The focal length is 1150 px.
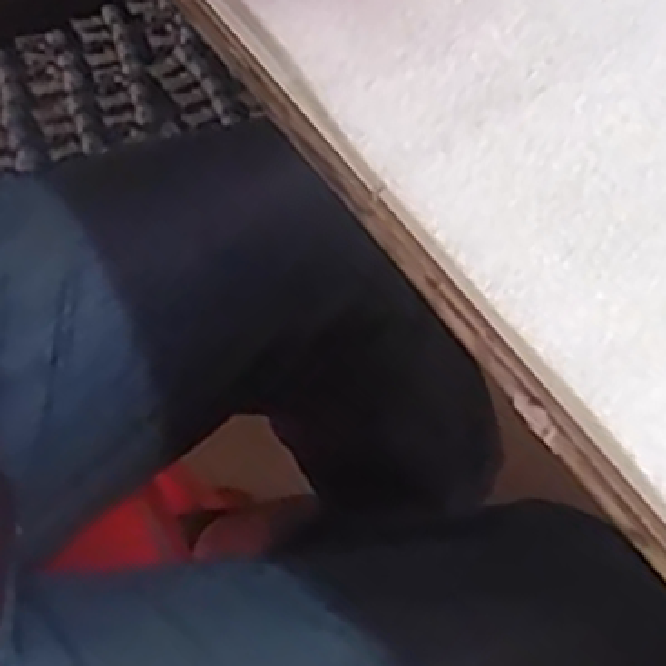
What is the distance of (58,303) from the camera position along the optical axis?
1.764 feet

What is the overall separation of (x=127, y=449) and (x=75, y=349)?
2.22 inches

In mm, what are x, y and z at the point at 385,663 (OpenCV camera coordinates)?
(21, 124, 445)

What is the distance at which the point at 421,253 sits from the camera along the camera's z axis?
31.1cm

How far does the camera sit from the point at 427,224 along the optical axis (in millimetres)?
302

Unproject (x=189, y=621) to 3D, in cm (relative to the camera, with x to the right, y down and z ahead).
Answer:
(-5.4, 11.1, 46.6)

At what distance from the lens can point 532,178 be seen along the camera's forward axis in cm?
30.7

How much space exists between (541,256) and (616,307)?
0.078 ft

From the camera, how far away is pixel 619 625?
0.45 metres

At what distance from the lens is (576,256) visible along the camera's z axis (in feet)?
0.97

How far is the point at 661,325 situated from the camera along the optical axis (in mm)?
281

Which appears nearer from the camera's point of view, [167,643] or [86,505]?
[167,643]

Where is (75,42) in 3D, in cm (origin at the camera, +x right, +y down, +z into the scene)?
(-28.1, -32.1, 128.7)

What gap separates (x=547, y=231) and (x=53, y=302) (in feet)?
0.98

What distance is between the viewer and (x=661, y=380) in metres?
0.27

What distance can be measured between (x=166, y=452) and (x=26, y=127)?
2.456ft

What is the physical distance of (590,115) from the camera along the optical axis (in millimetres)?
316

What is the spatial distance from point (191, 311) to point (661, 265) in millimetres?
332
